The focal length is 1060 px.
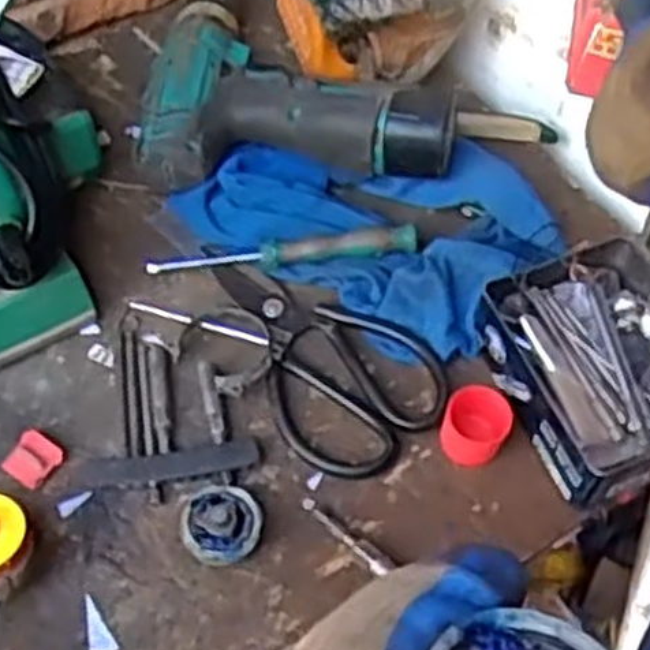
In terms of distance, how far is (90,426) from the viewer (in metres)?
0.59

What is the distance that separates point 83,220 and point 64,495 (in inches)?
7.24

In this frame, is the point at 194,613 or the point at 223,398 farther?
the point at 223,398

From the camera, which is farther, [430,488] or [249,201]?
[249,201]

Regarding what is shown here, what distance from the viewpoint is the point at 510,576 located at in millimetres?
210

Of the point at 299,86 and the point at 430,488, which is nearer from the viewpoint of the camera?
the point at 430,488

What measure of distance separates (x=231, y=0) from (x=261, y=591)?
15.76 inches

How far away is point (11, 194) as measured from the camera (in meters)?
0.53

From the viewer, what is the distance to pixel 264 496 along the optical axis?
576 millimetres

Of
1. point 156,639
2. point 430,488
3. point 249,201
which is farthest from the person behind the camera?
point 249,201

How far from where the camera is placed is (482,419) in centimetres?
59.7

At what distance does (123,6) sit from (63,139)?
36.9 cm

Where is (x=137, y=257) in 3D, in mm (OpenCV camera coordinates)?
(-115, -41, 647)

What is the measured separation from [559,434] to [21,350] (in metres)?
0.30

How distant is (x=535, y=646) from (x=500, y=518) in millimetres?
398

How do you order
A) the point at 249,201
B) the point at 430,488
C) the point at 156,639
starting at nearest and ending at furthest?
the point at 156,639 → the point at 430,488 → the point at 249,201

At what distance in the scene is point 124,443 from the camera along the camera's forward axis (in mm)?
573

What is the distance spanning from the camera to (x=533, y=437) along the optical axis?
603 mm

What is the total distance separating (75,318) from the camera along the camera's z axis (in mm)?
604

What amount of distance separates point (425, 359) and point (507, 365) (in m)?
0.05

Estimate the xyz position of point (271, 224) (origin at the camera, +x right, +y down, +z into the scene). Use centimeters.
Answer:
(-3.3, -6.1, 64.9)

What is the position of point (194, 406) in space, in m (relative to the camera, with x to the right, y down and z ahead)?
(-0.074, 0.046, 0.599)

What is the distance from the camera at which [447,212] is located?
69.0cm
